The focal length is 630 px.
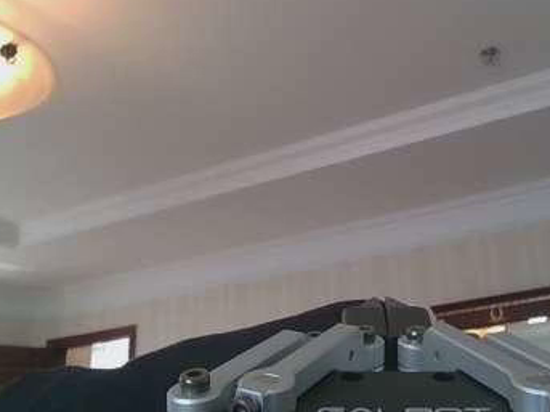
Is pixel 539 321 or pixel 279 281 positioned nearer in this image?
pixel 539 321

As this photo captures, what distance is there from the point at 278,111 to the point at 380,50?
0.62 metres

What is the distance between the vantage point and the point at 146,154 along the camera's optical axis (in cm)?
320.7

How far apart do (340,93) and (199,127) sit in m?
0.69

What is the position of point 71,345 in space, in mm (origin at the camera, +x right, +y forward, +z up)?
(-1529, 5048, -1055)

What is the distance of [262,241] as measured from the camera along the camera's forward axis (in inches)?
166.76

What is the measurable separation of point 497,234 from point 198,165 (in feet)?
5.60

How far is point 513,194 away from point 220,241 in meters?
1.89

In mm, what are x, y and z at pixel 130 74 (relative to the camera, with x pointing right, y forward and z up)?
(-556, 2509, 515)

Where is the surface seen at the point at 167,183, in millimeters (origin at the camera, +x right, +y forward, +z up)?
(-579, 3547, 127)

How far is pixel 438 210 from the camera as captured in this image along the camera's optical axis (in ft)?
12.12

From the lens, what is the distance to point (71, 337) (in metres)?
5.05

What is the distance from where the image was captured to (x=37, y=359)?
4979mm

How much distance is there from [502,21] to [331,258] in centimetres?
213.8

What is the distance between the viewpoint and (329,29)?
2.24 meters

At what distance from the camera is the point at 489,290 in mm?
3418

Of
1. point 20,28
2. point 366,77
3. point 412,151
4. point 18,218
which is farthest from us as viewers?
point 18,218

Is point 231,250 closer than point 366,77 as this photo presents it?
No

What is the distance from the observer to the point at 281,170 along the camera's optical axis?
3.20m

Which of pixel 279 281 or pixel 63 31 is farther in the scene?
pixel 279 281

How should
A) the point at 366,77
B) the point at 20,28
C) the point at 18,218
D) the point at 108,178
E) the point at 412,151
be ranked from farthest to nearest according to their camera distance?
the point at 18,218, the point at 108,178, the point at 412,151, the point at 366,77, the point at 20,28

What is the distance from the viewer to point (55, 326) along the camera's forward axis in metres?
5.16

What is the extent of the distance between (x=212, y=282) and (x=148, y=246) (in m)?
0.53
